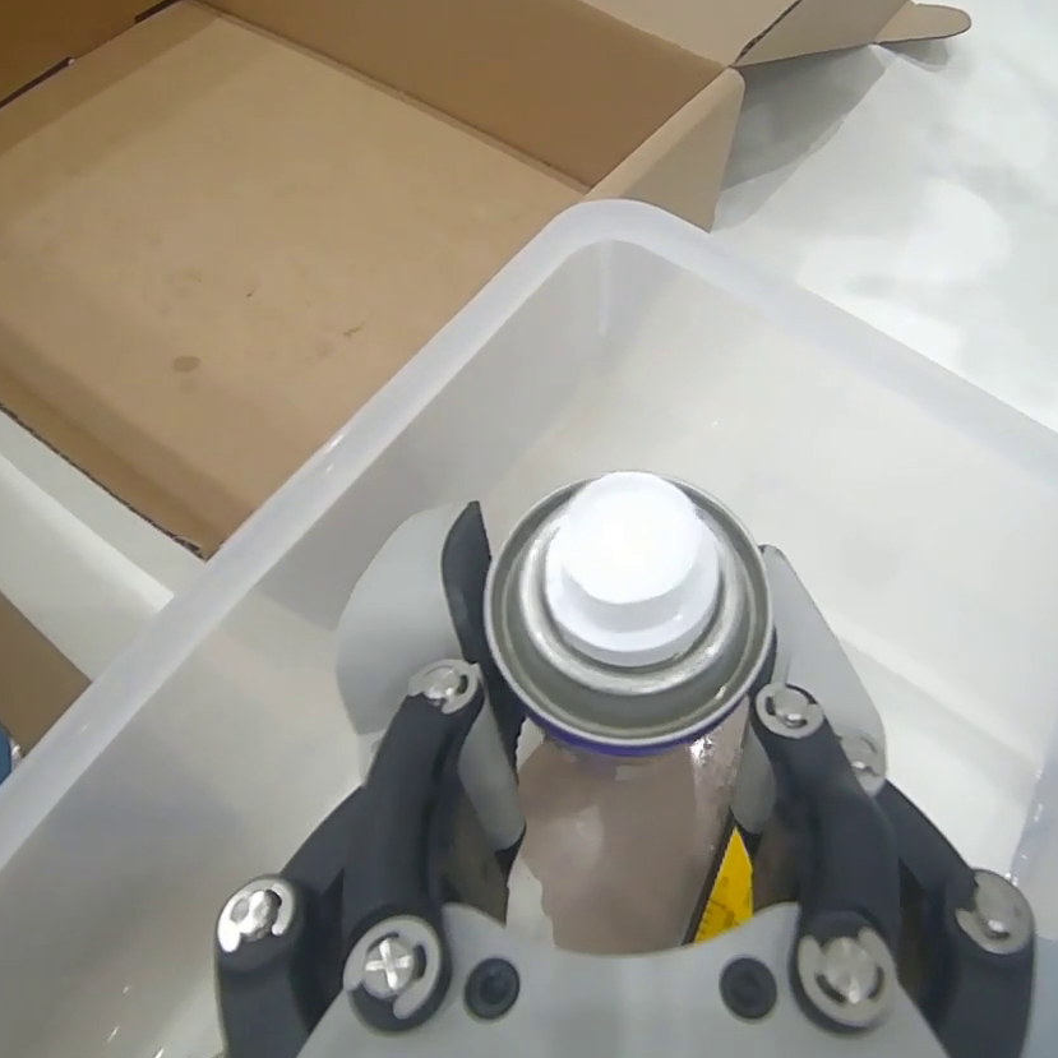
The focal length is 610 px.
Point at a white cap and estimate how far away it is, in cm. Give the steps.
Pixel: (628, 573)
Edges: (595, 659), (672, 484)
Span in pixels = sqrt((672 - 595)**2 + (659 - 484)**2) = 191 px
Actual span ~ 3.0 cm
Depth = focal length * actual span / span in pixels = 610 * 3.0 / 191 = 9.6 cm
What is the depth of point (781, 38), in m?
0.21
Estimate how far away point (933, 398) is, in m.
0.11
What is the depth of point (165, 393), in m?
0.20
